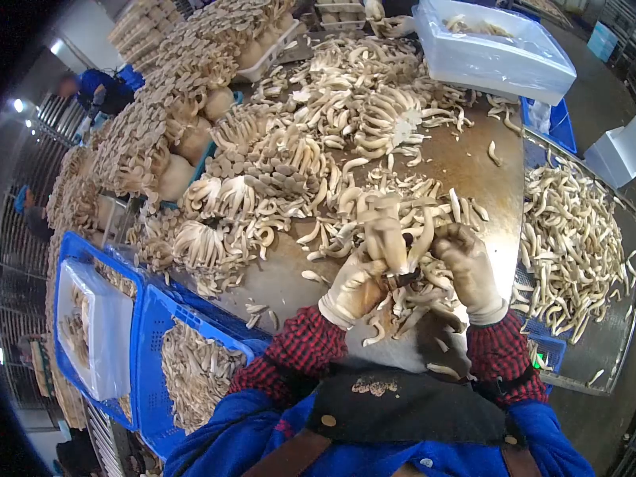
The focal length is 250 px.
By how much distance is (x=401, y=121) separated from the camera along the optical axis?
49.8cm

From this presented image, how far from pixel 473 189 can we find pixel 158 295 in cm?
82.3

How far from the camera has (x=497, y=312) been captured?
0.245 m

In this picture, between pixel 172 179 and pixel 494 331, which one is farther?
pixel 172 179

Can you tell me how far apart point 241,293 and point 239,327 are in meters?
0.088

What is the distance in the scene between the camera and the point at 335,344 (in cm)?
34.4

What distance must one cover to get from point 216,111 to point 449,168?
70.4 centimetres

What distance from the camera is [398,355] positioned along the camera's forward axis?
442 millimetres

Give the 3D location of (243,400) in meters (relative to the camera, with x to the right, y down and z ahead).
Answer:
(-0.099, 0.194, 0.242)

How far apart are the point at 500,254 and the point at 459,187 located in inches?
7.28

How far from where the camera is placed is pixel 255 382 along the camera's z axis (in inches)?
12.07

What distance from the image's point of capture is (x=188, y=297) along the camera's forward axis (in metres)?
0.636

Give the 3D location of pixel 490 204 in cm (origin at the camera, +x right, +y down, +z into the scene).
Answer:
(39.7, -8.6, 46.5)

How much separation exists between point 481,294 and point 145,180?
68.4cm

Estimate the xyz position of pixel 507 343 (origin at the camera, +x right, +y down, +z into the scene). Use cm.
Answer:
(24.6, 13.9, 22.8)

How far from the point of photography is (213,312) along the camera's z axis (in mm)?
612

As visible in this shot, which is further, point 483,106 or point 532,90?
point 483,106

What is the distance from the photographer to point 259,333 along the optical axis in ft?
1.857

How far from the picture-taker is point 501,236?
441mm

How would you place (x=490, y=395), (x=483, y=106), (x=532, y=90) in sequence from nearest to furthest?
(x=490, y=395), (x=532, y=90), (x=483, y=106)

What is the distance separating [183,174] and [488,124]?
2.939 feet

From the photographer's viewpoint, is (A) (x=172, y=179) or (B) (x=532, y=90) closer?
(B) (x=532, y=90)

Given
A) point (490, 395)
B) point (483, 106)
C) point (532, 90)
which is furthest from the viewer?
point (483, 106)
